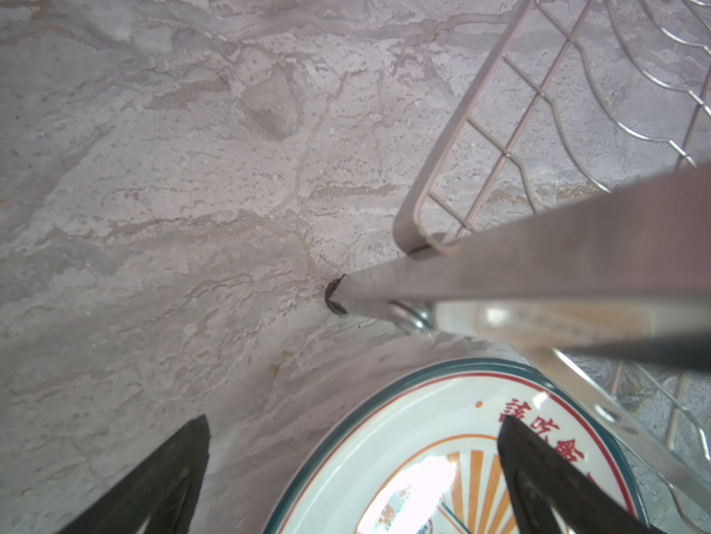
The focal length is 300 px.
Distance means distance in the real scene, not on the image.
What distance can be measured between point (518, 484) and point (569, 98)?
0.23 m

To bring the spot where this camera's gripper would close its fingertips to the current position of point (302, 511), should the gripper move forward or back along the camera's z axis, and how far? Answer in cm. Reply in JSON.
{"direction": "forward", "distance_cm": 2.4}

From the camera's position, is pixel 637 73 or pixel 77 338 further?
pixel 637 73

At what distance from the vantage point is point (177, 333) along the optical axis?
4.86 inches

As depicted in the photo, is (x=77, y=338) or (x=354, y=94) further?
(x=354, y=94)

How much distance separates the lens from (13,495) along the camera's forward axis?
0.10 meters

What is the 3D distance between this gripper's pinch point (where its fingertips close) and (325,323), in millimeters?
53

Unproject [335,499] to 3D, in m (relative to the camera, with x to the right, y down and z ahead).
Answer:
(-0.009, 0.090, 0.126)

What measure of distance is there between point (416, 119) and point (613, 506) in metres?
0.16

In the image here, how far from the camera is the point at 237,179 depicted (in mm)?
137

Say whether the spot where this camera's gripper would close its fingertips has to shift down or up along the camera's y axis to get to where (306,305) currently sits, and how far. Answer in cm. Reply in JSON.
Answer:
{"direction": "up", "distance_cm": 3.2}

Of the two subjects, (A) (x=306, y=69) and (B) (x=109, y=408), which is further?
(A) (x=306, y=69)

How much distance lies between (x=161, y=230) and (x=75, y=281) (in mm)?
35

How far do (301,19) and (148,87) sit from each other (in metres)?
0.08

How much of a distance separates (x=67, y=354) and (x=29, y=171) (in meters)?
0.07

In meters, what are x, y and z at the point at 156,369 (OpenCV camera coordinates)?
(-0.080, 0.038, 0.120)

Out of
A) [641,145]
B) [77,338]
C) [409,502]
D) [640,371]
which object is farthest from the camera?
[641,145]

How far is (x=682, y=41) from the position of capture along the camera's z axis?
238mm

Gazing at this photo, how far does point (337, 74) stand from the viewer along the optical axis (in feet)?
0.51

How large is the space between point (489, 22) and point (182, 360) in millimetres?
251

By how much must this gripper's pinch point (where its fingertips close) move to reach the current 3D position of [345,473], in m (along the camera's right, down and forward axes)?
(-0.004, 0.031, 0.029)

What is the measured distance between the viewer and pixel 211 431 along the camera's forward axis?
0.12 meters

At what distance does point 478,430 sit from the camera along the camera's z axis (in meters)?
0.15

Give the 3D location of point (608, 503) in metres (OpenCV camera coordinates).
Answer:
(0.053, 0.046, 0.063)

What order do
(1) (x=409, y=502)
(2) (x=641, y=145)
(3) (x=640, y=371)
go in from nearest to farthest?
(1) (x=409, y=502) < (3) (x=640, y=371) < (2) (x=641, y=145)

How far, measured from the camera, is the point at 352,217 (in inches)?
5.92

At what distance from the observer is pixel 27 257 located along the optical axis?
11.2cm
